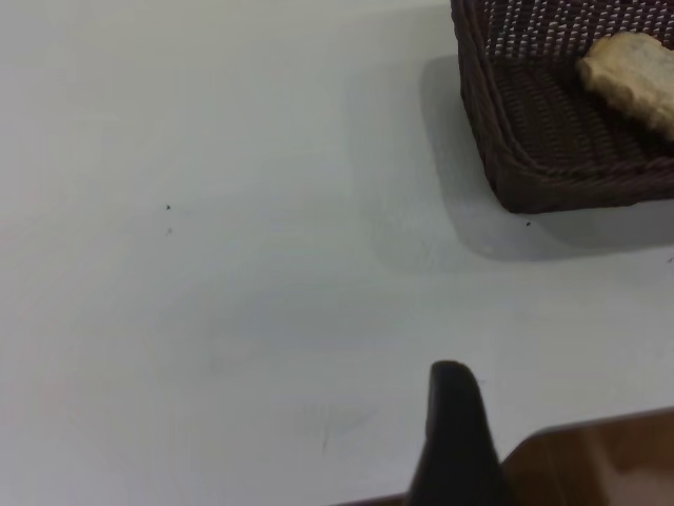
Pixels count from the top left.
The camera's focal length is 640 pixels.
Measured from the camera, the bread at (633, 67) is 502 mm away.
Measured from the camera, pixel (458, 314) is 454 mm away.
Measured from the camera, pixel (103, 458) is 407 mm away.
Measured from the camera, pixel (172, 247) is 477 mm away.
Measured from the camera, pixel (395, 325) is 450 mm away.
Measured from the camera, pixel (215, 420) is 418 mm away.
